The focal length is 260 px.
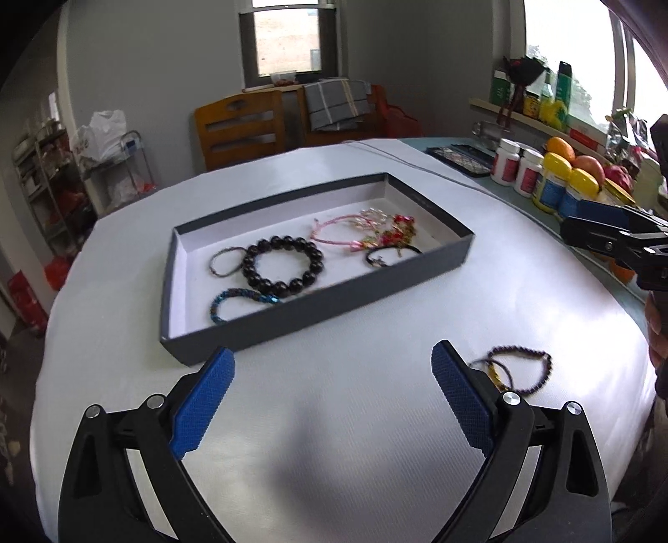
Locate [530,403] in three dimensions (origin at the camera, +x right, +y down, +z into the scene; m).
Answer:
(0.157, 0.102, 0.141)

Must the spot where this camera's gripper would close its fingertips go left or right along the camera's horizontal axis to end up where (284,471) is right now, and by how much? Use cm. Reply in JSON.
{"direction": "left", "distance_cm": 3.2}

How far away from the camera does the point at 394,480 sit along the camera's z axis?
120mm

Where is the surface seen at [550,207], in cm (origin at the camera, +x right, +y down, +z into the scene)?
(39.8, -12.6, 33.5)

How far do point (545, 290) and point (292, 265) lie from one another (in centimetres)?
29.2

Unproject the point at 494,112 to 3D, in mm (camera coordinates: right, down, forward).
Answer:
(633, -642, 711)

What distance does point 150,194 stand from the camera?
894 mm

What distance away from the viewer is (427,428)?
145mm

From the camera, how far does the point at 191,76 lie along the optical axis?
755 millimetres

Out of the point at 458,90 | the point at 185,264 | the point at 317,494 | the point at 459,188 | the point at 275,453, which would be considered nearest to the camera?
the point at 317,494

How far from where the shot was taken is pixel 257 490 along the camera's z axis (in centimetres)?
11.6

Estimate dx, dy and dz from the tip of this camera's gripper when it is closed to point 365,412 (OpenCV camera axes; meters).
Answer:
(0.022, 0.059, 0.027)

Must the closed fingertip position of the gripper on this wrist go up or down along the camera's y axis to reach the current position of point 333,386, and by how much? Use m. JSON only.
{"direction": "down", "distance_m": 0.044}

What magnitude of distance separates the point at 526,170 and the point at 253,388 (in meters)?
0.55

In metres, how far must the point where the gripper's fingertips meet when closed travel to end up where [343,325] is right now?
0.08

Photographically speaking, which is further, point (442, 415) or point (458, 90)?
point (458, 90)

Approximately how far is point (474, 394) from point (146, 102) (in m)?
1.37

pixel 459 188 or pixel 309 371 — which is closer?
pixel 309 371

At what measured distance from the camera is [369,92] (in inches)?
38.40

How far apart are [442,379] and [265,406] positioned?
0.410 feet

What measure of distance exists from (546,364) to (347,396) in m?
0.18

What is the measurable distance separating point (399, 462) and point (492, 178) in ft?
1.72

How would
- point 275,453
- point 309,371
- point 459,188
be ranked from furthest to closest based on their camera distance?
1. point 459,188
2. point 309,371
3. point 275,453

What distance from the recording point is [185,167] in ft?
3.43

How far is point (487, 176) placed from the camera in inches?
17.56

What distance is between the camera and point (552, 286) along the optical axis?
226mm

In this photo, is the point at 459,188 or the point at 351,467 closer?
the point at 351,467
